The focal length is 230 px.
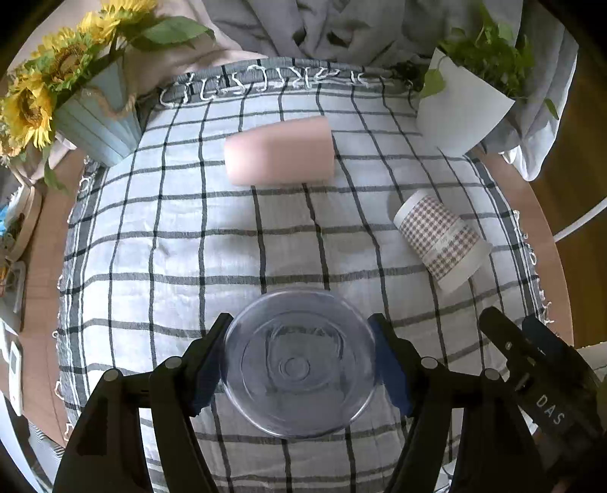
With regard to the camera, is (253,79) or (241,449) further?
(253,79)

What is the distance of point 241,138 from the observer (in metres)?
0.205

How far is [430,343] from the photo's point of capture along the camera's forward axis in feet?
0.651

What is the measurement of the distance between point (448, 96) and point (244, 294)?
1.169 feet

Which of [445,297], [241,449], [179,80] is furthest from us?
[179,80]

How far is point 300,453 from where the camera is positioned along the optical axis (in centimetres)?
15.8

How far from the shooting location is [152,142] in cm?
28.1

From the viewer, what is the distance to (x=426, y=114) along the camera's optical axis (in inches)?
10.85

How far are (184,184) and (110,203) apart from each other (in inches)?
4.91

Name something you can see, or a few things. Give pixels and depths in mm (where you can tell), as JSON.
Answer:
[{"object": "clear plastic cup", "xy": [299, 364]}, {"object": "checked cloth", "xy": [170, 247], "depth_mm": 222}, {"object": "sunflower pot", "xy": [95, 121]}, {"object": "pink cup", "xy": [279, 150], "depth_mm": 202}, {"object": "houndstooth paper cup", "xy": [442, 238], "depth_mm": 182}, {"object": "white plant pot", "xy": [459, 110], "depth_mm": 216}]

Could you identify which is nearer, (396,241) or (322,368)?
(322,368)

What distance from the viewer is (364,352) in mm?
91

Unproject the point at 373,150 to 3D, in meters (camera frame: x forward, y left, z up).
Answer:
(0.282, -0.099, 0.144)

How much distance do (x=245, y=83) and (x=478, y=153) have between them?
449 mm

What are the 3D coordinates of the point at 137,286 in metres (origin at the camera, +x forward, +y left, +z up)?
(0.204, 0.174, -0.031)

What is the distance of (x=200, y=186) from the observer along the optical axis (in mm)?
251

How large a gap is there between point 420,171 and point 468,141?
0.117 m

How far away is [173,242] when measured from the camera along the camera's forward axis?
22.4 centimetres
